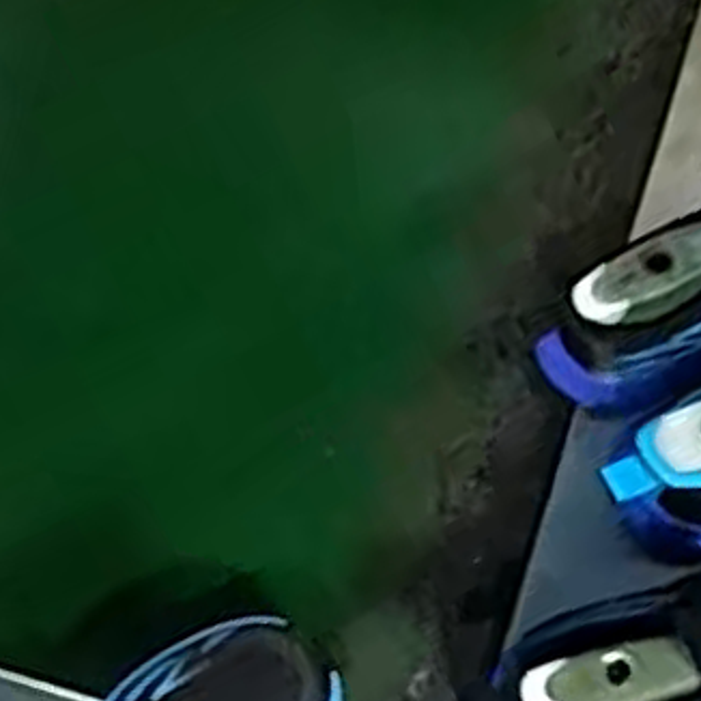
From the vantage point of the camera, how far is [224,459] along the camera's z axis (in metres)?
0.711

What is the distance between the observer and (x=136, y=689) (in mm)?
614

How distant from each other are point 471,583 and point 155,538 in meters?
0.163

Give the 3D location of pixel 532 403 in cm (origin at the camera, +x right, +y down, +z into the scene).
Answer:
(9.5, 2.8, 70.4)

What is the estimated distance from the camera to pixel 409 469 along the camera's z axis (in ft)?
2.301

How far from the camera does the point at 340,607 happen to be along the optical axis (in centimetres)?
68.9

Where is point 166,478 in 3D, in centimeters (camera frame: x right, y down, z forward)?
(-9.4, 6.7, 70.8)

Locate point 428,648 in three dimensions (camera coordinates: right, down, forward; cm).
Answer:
(4.0, 15.1, 67.8)

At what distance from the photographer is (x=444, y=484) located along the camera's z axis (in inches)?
27.48

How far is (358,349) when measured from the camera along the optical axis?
0.725 m

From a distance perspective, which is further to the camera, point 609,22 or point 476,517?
point 609,22

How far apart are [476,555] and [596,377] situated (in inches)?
4.57

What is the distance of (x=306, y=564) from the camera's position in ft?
2.275

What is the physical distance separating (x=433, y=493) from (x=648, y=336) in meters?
0.148

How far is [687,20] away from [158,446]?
1.214ft

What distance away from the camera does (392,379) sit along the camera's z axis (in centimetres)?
71.7

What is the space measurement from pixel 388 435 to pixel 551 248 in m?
0.135

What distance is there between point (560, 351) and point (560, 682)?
0.166 meters

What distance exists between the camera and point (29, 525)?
70.5 cm
